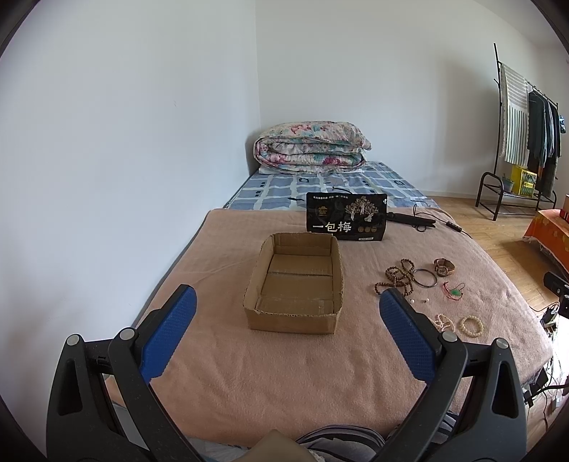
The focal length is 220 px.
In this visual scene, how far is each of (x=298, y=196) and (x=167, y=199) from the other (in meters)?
0.596

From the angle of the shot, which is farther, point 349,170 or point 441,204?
point 441,204

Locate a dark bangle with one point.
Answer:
(425, 277)

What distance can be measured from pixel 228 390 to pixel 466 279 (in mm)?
595

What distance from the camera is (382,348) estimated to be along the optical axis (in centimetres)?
32.3

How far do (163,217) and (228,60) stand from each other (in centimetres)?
88.6

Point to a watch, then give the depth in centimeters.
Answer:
(443,267), 45.4 centimeters

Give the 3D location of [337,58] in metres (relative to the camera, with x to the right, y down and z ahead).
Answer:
(0.428, -1.398, 1.367)

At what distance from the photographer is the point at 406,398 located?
23.0cm

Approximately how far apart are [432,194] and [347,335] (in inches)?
82.12

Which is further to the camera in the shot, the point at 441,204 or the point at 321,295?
the point at 441,204

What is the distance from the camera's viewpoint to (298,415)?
9.34 inches

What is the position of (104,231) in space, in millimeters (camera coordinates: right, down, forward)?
(-345, 4, 323)

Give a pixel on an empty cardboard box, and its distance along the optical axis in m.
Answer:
(295, 281), 0.493 m

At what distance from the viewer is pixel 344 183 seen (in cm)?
118.1

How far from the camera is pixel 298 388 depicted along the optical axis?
278 mm

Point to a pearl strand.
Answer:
[443, 321]

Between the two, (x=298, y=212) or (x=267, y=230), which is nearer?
(x=267, y=230)

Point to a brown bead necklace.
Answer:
(398, 276)

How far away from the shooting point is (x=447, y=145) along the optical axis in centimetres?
158.0

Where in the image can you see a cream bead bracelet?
(471, 325)

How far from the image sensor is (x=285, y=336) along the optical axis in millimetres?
370

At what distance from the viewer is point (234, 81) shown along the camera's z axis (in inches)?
38.90
